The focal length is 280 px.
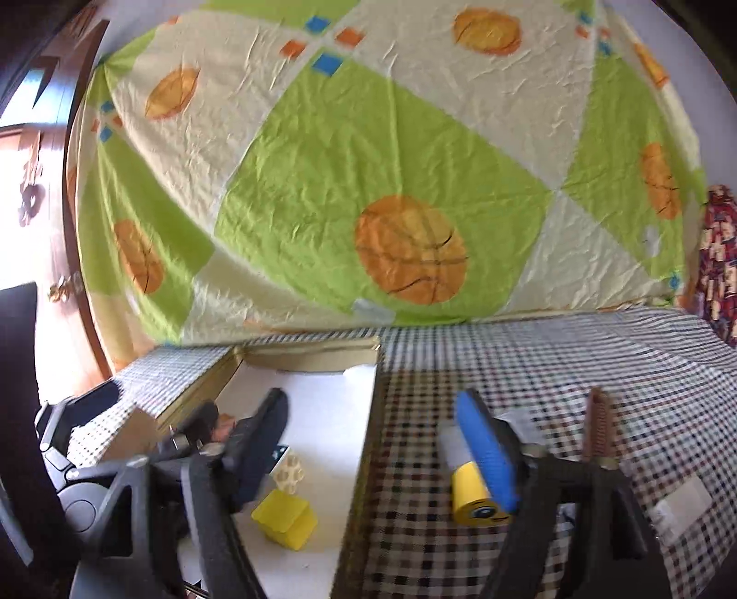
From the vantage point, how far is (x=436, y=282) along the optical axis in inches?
15.48

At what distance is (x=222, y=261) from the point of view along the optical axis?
0.43 metres

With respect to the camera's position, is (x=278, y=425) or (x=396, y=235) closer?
(x=278, y=425)

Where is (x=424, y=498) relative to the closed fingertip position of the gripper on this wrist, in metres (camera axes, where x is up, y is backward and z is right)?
(-0.092, -0.039, 0.036)

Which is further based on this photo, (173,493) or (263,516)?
(263,516)

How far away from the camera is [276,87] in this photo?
1.000 ft

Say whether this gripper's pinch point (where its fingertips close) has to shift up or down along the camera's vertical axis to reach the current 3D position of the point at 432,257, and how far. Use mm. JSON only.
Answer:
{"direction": "up", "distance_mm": 119}

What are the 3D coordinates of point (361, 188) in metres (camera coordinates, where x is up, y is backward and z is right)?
(0.174, -0.357, -0.014)

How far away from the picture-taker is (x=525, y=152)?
31.8 centimetres

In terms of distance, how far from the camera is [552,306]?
0.40m

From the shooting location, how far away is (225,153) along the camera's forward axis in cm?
34.1

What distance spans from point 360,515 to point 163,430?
198mm

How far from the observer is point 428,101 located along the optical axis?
30.7 cm

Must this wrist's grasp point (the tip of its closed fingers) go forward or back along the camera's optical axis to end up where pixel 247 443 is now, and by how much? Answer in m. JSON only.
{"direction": "back", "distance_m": 0.049}

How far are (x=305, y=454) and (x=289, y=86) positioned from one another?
47.2 centimetres

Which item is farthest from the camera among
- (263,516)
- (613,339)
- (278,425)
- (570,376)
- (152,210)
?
(152,210)

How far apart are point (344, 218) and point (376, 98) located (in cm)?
18.7

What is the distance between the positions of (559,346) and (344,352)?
0.956ft

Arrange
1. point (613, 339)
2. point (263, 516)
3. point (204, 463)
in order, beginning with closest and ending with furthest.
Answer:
point (204, 463) → point (263, 516) → point (613, 339)

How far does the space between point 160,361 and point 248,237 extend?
0.31m

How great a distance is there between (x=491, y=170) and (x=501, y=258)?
129 mm

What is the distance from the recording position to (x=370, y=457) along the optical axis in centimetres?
16.6

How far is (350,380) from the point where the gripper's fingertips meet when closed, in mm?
197

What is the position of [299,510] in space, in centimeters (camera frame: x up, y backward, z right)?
(-11.5, -13.7, -4.3)

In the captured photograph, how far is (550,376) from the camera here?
0.27 metres

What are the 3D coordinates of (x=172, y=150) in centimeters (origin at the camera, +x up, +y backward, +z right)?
(28.7, -33.5, -34.4)

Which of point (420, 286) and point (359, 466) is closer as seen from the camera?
point (359, 466)
